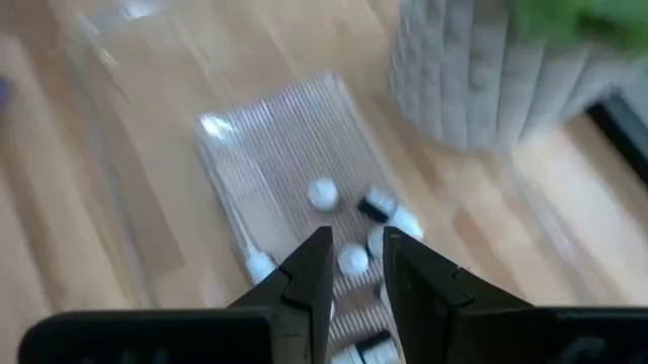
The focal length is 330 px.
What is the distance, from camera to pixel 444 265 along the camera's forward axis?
0.247 ft

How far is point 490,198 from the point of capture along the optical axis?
9.43 inches

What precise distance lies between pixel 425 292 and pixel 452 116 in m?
0.155

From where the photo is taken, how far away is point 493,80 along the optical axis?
15.8 cm

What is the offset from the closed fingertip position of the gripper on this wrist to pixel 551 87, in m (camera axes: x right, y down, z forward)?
(0.092, -0.062, 0.041)

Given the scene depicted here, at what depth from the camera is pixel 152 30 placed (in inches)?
10.47

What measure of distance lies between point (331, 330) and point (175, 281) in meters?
0.110

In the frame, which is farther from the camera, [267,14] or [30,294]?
[267,14]

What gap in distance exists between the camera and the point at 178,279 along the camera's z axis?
0.221m

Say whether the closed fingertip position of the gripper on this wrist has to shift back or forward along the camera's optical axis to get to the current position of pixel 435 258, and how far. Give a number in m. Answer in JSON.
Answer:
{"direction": "back", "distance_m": 0.030}

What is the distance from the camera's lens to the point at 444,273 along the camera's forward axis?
0.071 metres

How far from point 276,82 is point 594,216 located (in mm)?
259

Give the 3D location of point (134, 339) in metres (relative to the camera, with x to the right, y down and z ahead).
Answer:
(-0.021, 0.017, 0.036)

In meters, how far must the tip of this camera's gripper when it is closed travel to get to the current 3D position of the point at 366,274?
0.118

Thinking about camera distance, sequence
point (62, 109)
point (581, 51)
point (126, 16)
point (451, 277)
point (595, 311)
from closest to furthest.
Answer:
point (595, 311) < point (451, 277) < point (581, 51) < point (62, 109) < point (126, 16)

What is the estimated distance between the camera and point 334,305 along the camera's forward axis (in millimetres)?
215

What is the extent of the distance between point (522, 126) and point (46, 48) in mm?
354

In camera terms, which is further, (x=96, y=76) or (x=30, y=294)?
(x=96, y=76)

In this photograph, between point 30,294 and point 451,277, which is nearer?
point 451,277

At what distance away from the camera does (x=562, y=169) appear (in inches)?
9.72

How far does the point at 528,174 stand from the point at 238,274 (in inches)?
8.79

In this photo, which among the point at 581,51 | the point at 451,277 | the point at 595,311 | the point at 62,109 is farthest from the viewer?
the point at 62,109

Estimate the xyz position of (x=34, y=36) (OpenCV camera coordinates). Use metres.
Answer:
(-0.237, -0.117, 0.261)

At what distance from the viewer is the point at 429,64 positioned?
0.591 ft

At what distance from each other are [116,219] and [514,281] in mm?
282

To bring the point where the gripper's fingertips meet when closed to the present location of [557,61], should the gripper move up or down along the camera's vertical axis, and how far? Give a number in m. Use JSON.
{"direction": "up", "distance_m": 0.068}

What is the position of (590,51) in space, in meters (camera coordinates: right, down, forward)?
(0.100, -0.050, 0.124)
